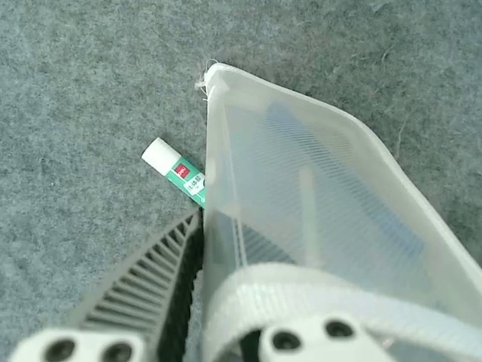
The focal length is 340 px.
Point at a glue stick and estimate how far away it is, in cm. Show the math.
Pixel: (160, 154)
Edges: (171, 182), (188, 161)
Size in pixels = sqrt((188 - 171)**2 + (182 - 161)**2) = 27 px
True size ~ 1.9 cm
Distance = focal length * true size / size in pixels = 340 * 1.9 / 27 = 23.9 cm
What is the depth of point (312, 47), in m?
0.259
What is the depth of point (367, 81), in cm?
26.6
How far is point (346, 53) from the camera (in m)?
0.262
